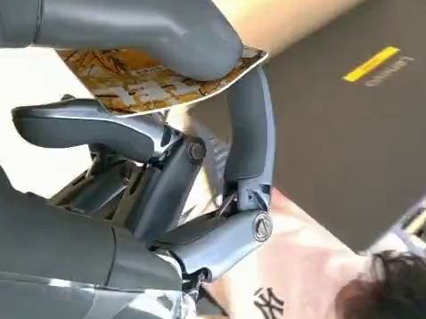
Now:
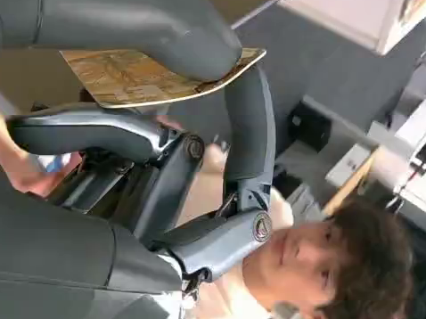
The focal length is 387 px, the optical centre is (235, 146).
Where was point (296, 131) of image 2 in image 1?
hidden
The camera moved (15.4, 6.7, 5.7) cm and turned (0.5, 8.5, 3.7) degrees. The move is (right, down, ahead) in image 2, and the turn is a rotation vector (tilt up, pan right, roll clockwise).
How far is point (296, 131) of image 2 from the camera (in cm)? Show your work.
In image 1: hidden, so can't triangulate
Estimated depth: about 307.2 cm
